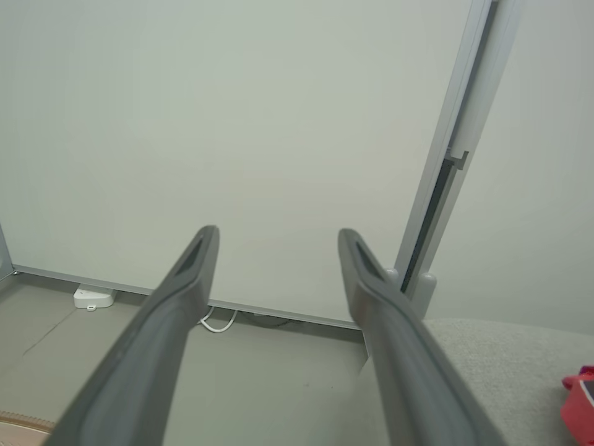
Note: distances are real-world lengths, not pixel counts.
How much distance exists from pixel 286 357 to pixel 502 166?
0.598m

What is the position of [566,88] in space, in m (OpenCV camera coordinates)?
(0.441, -0.219, 0.494)

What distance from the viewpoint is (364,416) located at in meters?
0.352

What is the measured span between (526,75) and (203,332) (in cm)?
83.0

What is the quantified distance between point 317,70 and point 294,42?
5.9cm

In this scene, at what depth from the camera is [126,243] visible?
2.254 feet

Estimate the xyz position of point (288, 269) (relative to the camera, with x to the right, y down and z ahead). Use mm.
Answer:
(-21, 104, 685)

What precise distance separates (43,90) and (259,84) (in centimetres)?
43.6

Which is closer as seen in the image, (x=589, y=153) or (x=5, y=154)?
(x=589, y=153)

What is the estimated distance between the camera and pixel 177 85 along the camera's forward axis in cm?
53.7

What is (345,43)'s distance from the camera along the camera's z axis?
1.623 feet

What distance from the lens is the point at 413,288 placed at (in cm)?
67.8

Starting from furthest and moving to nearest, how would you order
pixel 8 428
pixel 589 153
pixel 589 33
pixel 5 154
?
pixel 5 154 → pixel 589 153 → pixel 589 33 → pixel 8 428

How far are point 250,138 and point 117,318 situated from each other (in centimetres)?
56.9

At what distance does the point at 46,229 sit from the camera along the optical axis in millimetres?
688

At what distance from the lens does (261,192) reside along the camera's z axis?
61.2cm

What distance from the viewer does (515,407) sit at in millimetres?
257

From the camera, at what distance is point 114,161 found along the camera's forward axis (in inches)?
23.84

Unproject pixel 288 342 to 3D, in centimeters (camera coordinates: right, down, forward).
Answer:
(-2.1, 29.9, 75.7)

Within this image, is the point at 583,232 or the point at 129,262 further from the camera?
the point at 129,262

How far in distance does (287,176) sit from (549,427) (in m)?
0.490

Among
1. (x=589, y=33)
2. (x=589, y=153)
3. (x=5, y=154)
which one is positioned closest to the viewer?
(x=589, y=33)

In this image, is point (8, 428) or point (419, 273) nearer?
point (8, 428)
